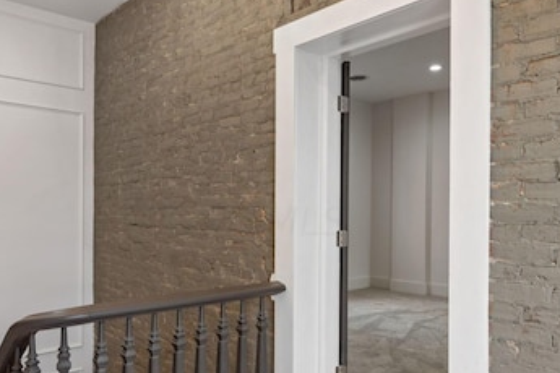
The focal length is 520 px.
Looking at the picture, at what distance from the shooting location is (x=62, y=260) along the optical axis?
178 inches

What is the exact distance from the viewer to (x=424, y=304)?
22.3 ft

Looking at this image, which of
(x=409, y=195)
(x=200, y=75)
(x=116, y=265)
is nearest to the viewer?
(x=200, y=75)

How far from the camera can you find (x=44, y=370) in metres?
4.24

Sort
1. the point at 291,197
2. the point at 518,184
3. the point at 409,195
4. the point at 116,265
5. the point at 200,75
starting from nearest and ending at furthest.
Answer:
the point at 518,184 → the point at 291,197 → the point at 200,75 → the point at 116,265 → the point at 409,195

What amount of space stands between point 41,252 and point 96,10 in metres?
2.16

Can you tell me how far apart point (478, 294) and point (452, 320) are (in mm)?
158

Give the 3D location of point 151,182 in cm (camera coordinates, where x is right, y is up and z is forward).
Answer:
(-98, 3, 389)

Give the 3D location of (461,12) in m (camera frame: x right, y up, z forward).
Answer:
(0.67, 0.65, 2.05)

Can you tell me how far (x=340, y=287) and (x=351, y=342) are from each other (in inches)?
83.8

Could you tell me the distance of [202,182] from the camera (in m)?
3.35

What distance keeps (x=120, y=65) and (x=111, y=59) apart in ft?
0.74

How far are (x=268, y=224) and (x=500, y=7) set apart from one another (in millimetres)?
1489

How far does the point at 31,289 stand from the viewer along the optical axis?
4314 mm

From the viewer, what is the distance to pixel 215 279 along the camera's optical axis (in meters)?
3.21

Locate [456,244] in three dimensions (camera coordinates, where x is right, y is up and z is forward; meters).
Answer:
(0.67, -0.22, 2.02)

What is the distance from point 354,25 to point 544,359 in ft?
5.18

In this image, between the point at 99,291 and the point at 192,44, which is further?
the point at 99,291

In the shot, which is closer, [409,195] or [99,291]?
[99,291]

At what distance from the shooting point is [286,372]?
2.66m

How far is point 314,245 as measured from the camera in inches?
109

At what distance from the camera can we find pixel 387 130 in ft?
26.2

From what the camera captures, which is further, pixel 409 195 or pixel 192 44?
pixel 409 195
